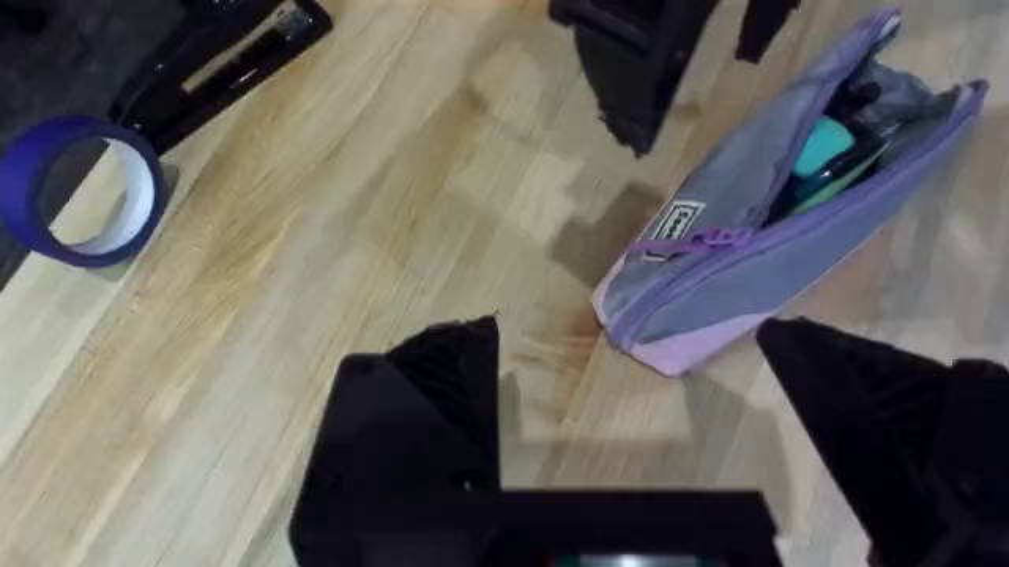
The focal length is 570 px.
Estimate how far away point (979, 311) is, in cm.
33.0
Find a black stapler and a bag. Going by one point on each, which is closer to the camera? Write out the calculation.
Black stapler: pixel (237, 40), depth ≈ 42.7 cm
Bag: pixel (722, 259), depth ≈ 26.6 cm
Depths: 26.6 < 42.7
Closer to the camera: bag
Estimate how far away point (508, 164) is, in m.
0.40
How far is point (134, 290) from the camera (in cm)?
40.6
